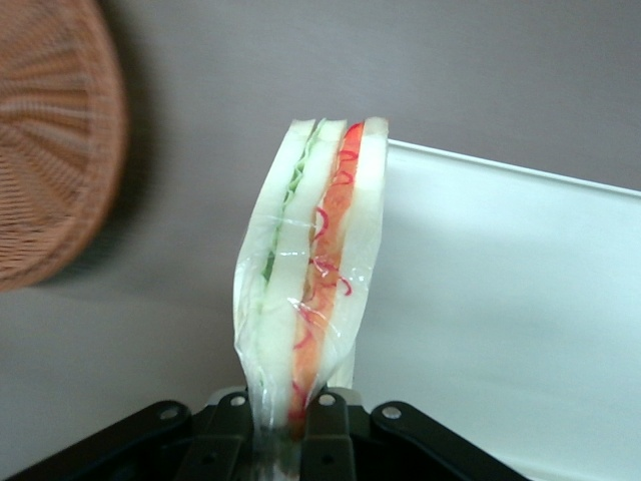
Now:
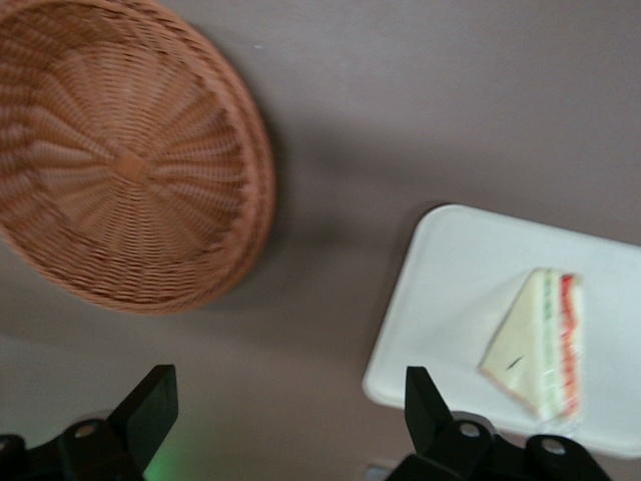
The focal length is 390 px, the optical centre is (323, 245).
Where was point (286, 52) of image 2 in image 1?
out of view
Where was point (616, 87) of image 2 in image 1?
out of view
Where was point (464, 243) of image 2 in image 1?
[389, 195]
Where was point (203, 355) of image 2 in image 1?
[77, 361]
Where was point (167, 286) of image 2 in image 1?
[9, 253]
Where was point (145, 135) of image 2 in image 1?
out of view
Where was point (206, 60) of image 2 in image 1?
out of view
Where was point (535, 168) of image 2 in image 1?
[470, 88]
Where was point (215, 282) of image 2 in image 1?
[57, 239]
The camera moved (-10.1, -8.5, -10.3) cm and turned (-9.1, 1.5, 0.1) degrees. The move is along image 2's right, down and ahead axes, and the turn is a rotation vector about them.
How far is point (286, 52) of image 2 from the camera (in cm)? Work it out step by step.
In image 1: out of view, so can't triangulate
Estimated depth ≈ 34.3 cm
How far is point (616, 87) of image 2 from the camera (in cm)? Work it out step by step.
In image 1: out of view, so can't triangulate
Estimated depth ≈ 33.3 cm
